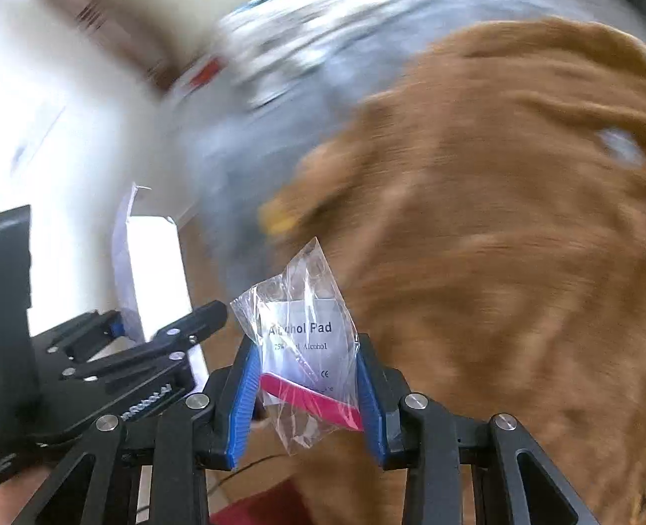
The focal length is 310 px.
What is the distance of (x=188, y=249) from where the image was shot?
1201 millimetres

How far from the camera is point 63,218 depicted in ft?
2.830

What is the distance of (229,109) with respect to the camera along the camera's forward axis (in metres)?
0.486

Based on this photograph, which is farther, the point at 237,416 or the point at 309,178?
the point at 309,178

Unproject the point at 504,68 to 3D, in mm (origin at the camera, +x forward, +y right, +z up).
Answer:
(299, 250, 260)

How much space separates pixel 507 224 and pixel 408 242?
97 mm

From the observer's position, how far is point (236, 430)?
2.72 inches

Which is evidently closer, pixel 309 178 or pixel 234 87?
pixel 309 178

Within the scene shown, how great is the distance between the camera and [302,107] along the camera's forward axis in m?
0.413

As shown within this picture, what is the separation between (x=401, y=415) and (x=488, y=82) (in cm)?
40.1

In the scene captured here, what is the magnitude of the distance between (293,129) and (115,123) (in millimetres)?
758

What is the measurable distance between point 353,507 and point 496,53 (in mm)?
559

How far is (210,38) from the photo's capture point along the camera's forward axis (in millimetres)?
606

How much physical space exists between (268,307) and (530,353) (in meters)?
0.216

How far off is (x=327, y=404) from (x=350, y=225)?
192 mm

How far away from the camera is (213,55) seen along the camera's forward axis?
583mm

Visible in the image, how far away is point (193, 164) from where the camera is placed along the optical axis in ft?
1.542

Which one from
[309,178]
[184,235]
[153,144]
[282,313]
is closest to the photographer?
[282,313]

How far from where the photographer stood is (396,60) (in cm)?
38.5

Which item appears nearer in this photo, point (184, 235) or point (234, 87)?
point (234, 87)

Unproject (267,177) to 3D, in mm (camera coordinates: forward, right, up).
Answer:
(388, -72, 111)

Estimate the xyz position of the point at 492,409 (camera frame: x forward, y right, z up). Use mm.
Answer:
(202, 140, -118)

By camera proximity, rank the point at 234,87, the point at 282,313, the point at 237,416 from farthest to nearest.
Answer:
the point at 234,87 > the point at 282,313 > the point at 237,416
